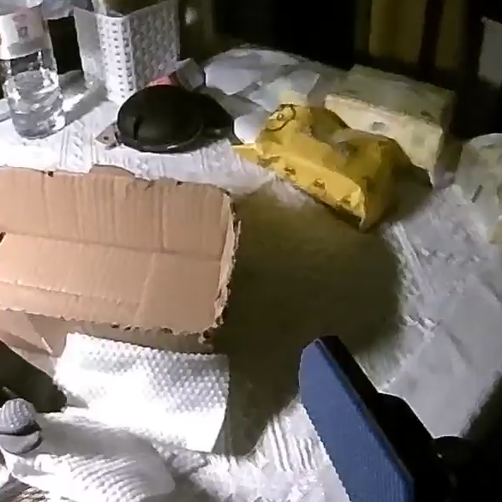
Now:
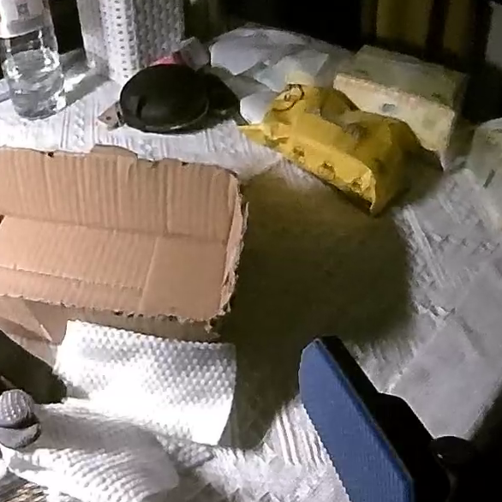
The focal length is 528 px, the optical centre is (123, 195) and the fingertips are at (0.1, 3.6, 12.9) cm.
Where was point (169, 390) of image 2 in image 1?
[164, 399]
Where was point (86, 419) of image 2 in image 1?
[85, 427]
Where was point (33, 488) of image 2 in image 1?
[35, 493]
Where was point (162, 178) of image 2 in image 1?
[158, 197]
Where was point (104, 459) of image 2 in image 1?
[102, 464]
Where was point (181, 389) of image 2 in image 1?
[176, 398]
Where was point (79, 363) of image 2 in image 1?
[78, 374]
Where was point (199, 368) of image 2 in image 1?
[193, 379]
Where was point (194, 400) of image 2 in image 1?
[188, 409]
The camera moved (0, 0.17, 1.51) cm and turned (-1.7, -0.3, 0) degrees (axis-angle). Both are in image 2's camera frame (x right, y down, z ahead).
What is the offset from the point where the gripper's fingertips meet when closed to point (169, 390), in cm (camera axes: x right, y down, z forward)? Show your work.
Same point in image 1: (164, 399)
Lens distortion: too large to triangulate
Depth ≈ 29.4 cm
Right of the camera ≈ 2.7 cm
Down from the camera ≈ 11.4 cm
Offset = (right, down, depth) − fingertips = (2.7, 11.4, 29.4) − (0.1, 3.6, 12.9) = (2.6, 7.8, 16.5) cm
Between the fingers? no
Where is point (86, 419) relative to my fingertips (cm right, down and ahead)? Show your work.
Same point in image 1: (85, 427)
Lens distortion: too large to triangulate
Depth ≈ 27.7 cm
Right of the camera ≈ -2.1 cm
Down from the camera ≈ 12.6 cm
Offset = (right, down, depth) − fingertips = (-2.1, 12.6, 27.7) − (0.1, 3.6, 12.9) = (-2.2, 9.0, 14.8) cm
Between the fingers? no
